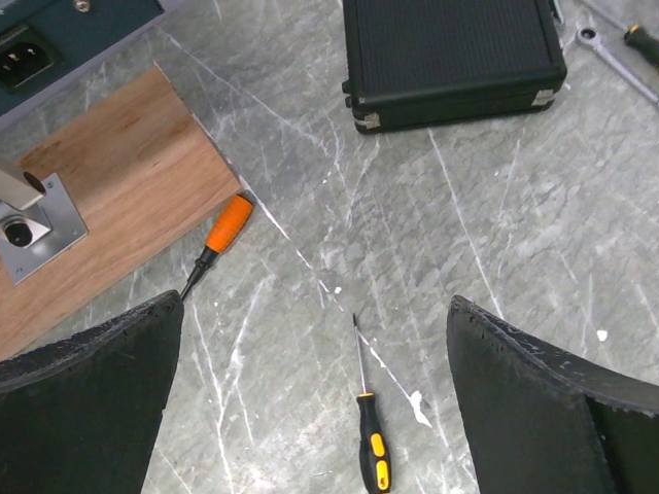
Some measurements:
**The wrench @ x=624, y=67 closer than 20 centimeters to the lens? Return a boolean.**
False

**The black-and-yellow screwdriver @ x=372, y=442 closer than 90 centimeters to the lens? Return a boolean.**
True

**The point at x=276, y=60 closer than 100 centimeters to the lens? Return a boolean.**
True

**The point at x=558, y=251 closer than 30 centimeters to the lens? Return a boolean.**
False

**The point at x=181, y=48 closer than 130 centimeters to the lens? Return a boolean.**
True

